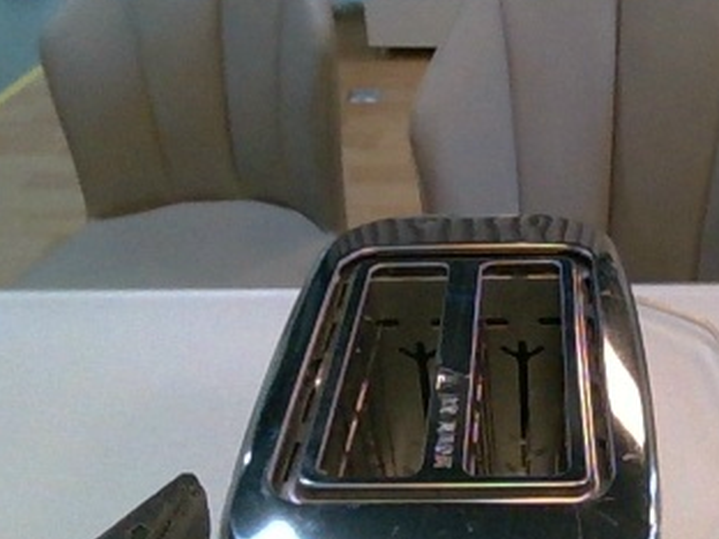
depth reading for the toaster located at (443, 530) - 11 inches
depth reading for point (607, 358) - 14 inches
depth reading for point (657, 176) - 44 inches
